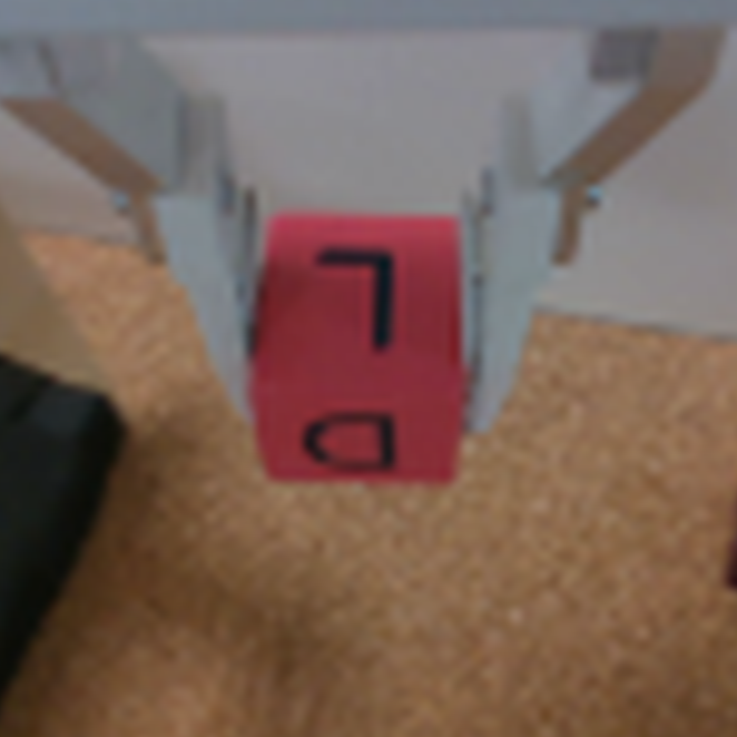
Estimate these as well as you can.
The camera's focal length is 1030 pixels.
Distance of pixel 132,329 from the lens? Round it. 47 cm
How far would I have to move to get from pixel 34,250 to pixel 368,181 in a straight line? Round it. 18 cm
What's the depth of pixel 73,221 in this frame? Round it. 49 cm
